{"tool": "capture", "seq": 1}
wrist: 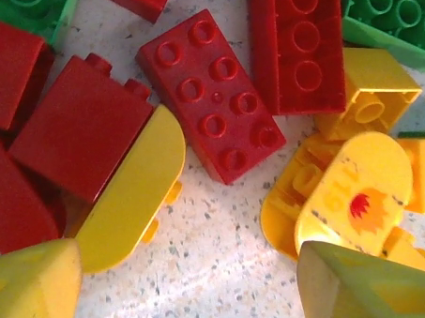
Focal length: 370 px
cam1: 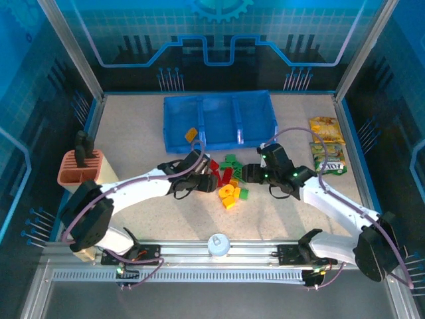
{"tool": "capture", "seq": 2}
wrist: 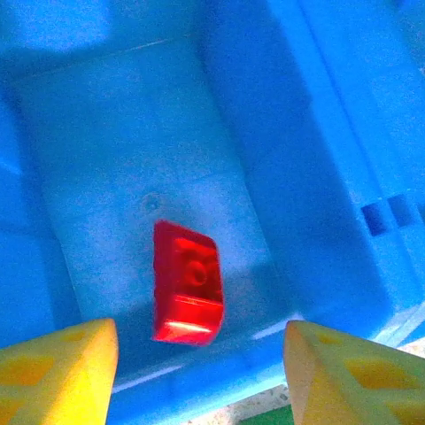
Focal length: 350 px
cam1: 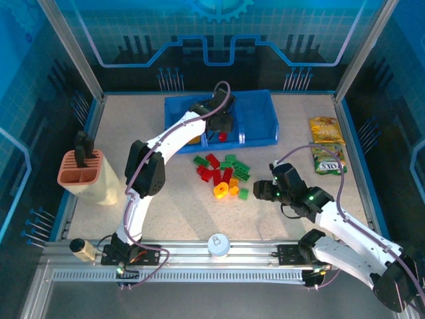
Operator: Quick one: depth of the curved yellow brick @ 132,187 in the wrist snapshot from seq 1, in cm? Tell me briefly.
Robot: Depth: 12.2 centimeters.
